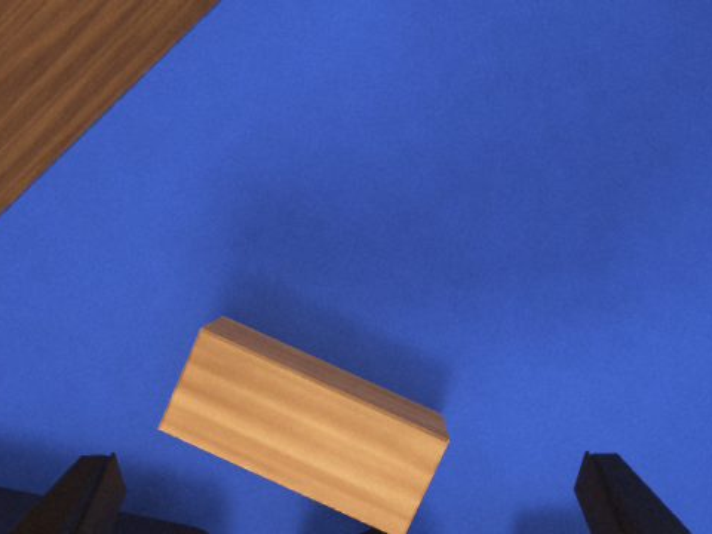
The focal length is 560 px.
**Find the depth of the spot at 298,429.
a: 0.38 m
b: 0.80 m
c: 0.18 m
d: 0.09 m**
c: 0.18 m

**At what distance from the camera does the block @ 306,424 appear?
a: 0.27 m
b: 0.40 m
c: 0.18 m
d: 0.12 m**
c: 0.18 m

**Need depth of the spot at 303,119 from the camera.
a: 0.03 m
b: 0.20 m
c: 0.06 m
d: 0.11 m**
b: 0.20 m

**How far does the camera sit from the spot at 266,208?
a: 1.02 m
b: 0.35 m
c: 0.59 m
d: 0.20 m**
d: 0.20 m

